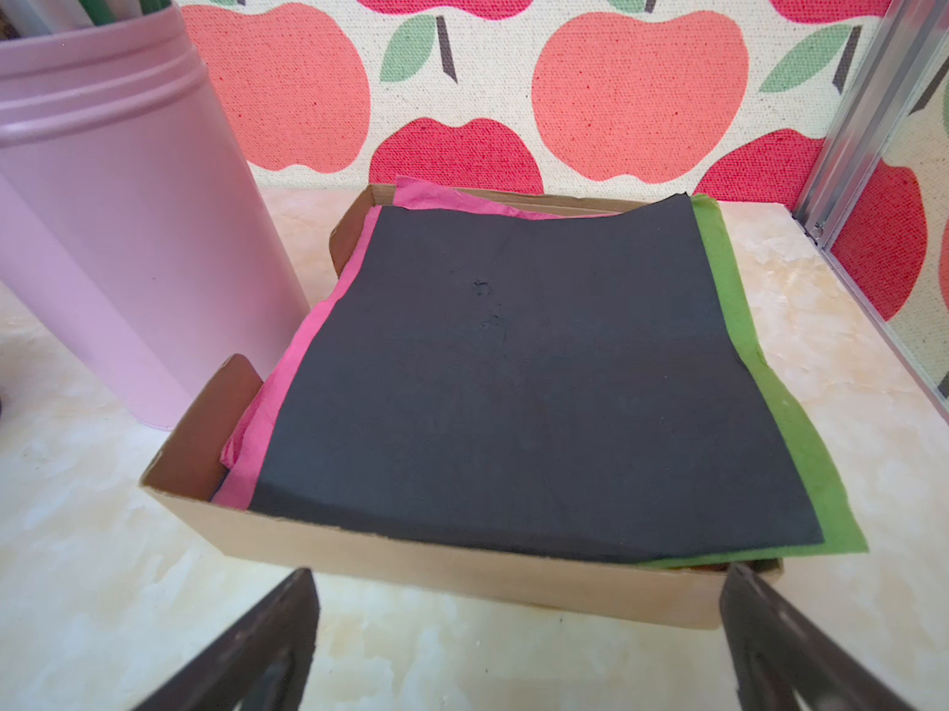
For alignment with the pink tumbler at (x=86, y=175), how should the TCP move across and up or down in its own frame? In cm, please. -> left 14.4, then up 7.7
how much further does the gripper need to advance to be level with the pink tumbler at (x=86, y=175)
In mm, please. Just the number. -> 84
